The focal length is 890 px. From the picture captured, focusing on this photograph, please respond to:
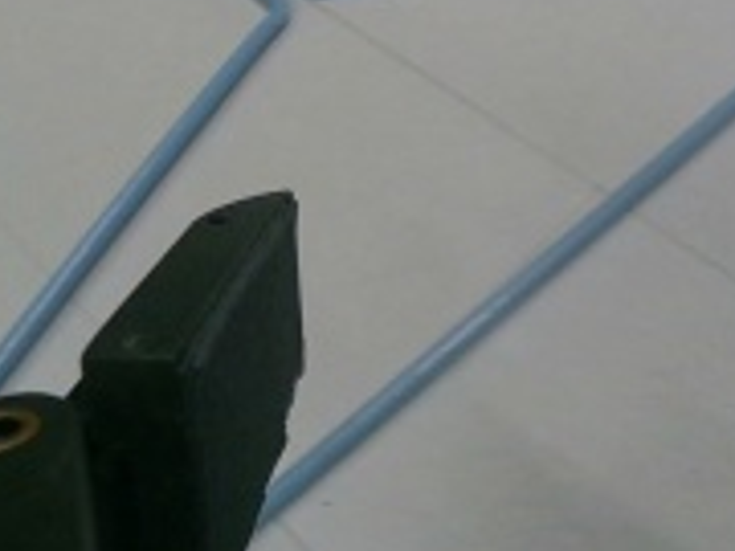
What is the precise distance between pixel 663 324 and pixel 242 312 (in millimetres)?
111

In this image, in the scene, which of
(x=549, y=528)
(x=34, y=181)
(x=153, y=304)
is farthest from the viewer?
(x=34, y=181)

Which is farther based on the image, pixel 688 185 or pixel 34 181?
pixel 34 181

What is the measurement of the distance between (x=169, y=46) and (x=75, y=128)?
1.24 inches

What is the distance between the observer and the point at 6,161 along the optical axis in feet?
0.704

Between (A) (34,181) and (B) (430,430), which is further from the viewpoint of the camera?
(A) (34,181)

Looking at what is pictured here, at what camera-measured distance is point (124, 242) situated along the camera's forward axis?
0.647 ft

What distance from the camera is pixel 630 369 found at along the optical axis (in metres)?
0.163

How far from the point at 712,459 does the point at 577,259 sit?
0.047 metres

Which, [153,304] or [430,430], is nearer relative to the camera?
[153,304]

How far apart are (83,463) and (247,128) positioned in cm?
15.1

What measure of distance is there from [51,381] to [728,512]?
0.127m

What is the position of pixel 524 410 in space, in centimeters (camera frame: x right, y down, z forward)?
(2.9, 2.5, 16.2)

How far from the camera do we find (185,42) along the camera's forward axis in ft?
0.749

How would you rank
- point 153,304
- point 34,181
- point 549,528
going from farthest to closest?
1. point 34,181
2. point 549,528
3. point 153,304

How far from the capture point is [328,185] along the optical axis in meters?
0.197

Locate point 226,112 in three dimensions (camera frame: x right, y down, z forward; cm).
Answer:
(-3.3, -3.9, 21.3)

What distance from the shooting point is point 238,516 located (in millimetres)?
79

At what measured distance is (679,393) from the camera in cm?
15.8

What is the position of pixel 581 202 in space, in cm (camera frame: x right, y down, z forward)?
(4.6, -1.6, 18.4)

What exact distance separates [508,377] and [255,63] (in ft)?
0.343

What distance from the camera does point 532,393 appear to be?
0.537 feet

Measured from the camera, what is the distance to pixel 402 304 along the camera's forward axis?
0.178 m
